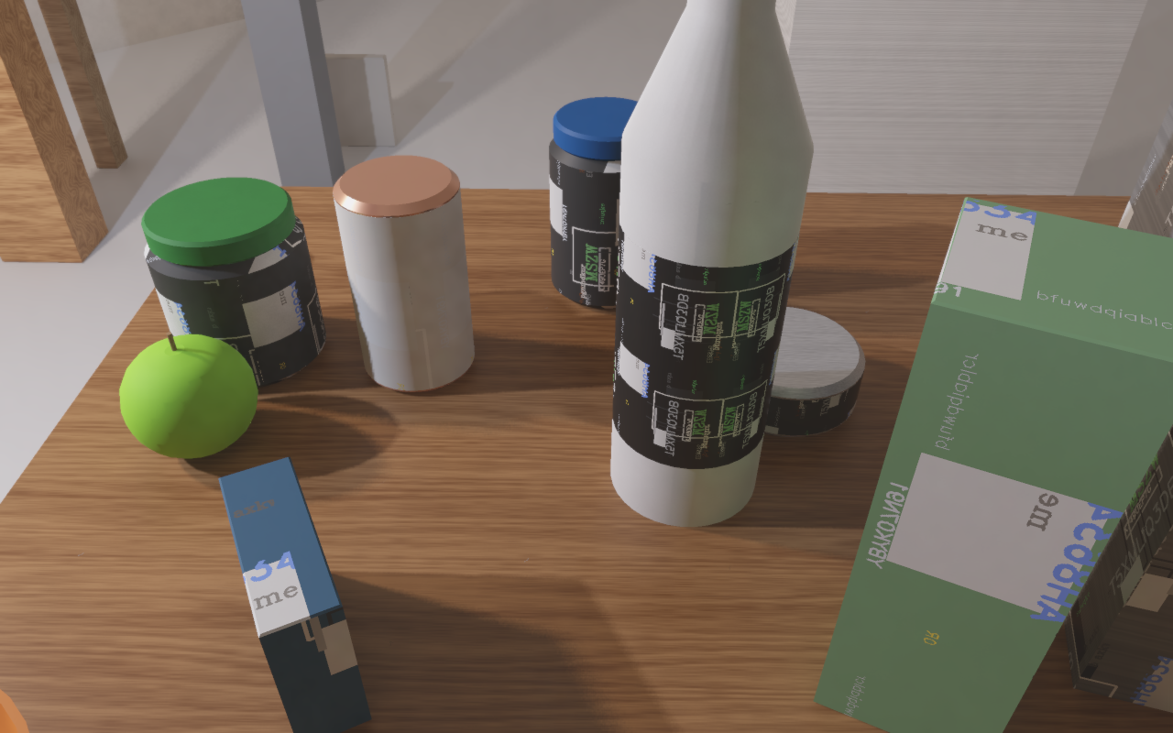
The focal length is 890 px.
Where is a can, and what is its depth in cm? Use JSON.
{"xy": [407, 270], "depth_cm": 46.6}
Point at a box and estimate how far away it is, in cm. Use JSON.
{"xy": [294, 600], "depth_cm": 31.5}
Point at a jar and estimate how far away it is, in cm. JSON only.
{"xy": [236, 272], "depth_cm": 47.2}
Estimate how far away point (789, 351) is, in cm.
49.8
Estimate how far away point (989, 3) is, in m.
1.496
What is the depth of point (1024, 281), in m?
0.253
